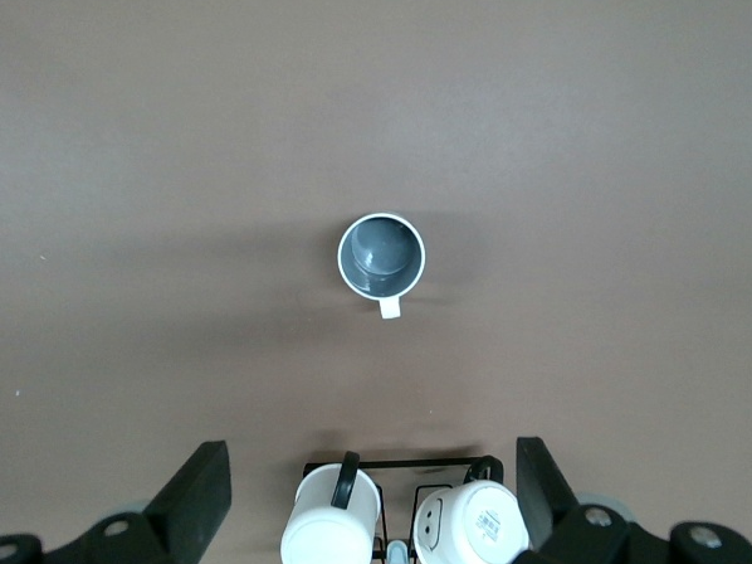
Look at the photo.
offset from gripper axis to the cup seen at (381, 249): left 13 millimetres, up 37 millimetres
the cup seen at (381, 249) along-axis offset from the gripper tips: 399 millimetres
